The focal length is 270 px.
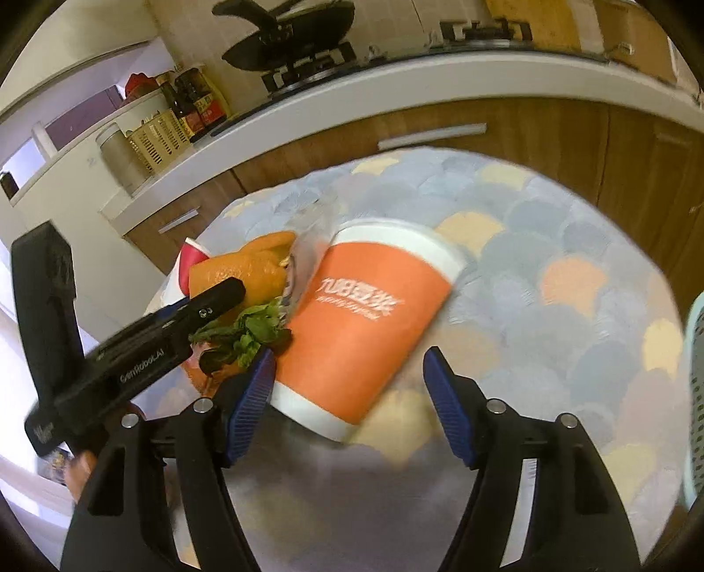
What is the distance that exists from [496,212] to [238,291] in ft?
0.676

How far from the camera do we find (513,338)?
0.137 m

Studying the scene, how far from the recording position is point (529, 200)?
0.190 meters

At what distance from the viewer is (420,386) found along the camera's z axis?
14.2 cm

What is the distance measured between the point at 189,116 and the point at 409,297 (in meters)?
0.847

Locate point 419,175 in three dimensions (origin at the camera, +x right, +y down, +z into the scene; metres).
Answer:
(0.069, -0.113, 0.255)

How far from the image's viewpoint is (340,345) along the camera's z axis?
122 mm

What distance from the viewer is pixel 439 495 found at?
3.99 inches

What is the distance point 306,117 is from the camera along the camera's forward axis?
11.40 inches

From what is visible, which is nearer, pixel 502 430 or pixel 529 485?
pixel 502 430

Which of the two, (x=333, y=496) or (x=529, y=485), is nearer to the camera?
(x=529, y=485)

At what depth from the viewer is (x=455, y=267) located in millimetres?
146

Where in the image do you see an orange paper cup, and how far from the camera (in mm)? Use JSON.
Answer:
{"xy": [364, 325], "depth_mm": 125}

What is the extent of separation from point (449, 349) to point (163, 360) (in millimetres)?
151

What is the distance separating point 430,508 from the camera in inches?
3.86

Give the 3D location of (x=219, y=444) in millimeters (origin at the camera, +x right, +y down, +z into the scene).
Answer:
(-38, 46, 62)

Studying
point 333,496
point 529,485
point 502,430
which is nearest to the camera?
point 502,430

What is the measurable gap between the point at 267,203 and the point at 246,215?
0.032 metres
